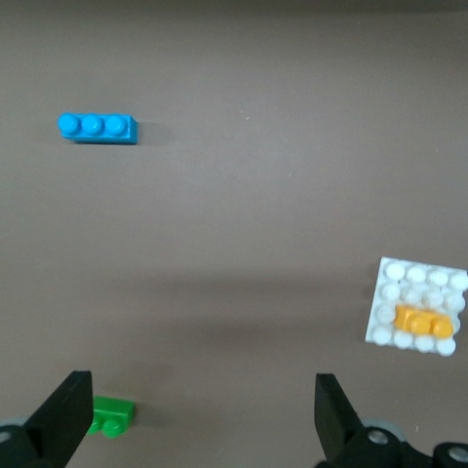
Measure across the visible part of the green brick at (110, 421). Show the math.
Actual size ≈ 5.5 cm
Edge pixels: (108, 437), (115, 398)
Size in the image = √((115 - 108)² + (437 - 398)²) = 40 px
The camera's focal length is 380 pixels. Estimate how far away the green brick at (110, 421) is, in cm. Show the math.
Depth = focal length · actual size / size in the image = 380 · 5.5 / 40 = 52.2 cm
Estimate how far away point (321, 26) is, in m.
0.530
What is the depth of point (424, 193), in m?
0.548
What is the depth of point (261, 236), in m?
0.555
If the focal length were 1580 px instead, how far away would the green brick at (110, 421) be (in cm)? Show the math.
Depth = focal length · actual size / size in the image = 1580 · 5.5 / 40 = 217.2 cm
